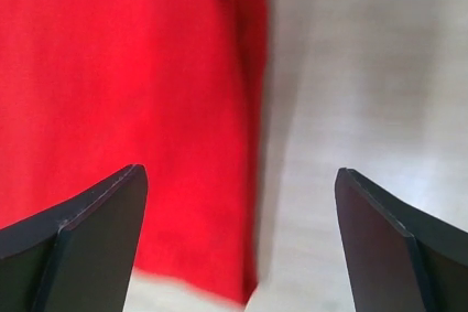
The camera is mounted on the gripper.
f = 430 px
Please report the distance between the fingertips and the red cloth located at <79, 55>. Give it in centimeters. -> 13.6
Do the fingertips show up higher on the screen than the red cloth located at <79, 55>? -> no
